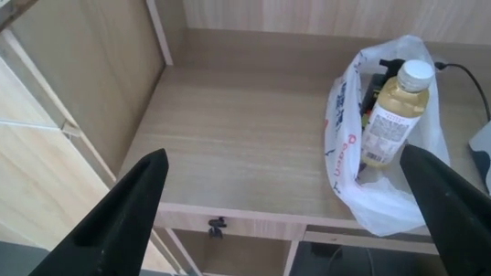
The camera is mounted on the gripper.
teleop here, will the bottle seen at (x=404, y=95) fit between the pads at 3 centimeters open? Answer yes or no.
no
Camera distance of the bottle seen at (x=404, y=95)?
approximately 39.0 centimeters
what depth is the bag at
approximately 37.8 centimeters
